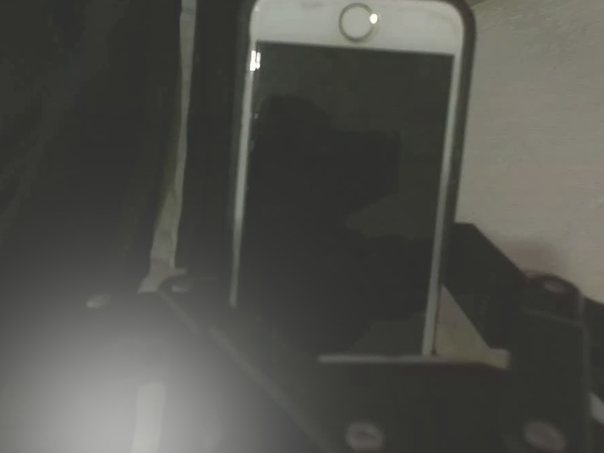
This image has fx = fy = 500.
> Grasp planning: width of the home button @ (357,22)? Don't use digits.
eleven millimetres
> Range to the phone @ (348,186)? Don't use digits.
one hundred fifty millimetres
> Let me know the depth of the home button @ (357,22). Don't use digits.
one hundred forty millimetres
